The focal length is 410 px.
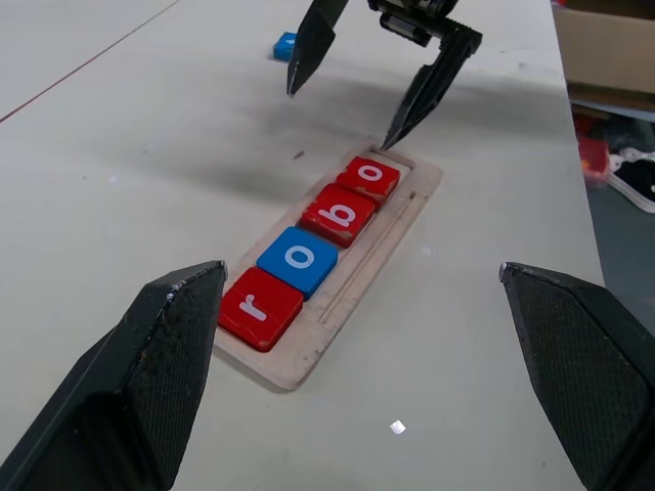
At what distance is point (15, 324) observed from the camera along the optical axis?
6.82 inches

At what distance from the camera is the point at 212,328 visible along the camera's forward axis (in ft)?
0.310

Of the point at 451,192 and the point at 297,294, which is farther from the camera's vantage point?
the point at 451,192

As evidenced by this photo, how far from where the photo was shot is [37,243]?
20.1 cm

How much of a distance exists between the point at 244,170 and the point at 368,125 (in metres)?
0.100

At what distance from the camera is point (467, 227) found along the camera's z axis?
0.232 meters

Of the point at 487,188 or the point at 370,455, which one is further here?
the point at 487,188

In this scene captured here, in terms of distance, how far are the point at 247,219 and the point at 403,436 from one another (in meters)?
0.136

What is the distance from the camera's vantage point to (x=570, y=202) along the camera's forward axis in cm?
25.1

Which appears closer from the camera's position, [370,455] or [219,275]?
[219,275]

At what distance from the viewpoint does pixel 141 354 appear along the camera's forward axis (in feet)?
0.199

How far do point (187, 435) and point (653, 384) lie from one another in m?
0.078

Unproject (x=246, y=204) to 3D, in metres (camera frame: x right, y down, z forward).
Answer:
(-0.048, -0.026, 0.233)

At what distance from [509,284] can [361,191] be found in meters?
0.142

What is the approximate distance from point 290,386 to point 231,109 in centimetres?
20.9

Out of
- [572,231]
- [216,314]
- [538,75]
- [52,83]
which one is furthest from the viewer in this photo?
[538,75]

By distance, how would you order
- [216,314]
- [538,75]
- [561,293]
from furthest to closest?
[538,75] > [216,314] > [561,293]

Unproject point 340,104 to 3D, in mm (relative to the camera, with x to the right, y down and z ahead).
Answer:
(9, -109, 305)

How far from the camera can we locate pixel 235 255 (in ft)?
0.688

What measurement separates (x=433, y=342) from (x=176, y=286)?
13.8 centimetres

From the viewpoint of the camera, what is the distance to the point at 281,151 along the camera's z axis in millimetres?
266

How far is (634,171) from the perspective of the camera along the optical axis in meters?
1.161

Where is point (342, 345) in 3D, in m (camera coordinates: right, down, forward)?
(0.006, 0.043, 0.180)
